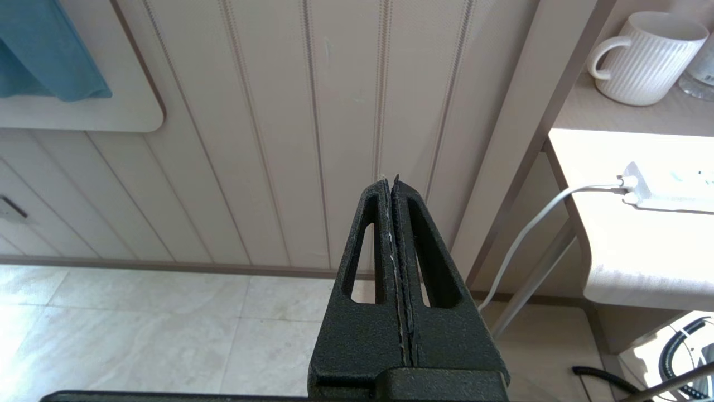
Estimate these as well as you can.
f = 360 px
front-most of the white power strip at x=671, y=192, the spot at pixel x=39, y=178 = The white power strip at x=671, y=192.
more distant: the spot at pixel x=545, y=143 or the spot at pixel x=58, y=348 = The spot at pixel x=58, y=348.
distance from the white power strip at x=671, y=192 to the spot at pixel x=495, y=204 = 274 mm.
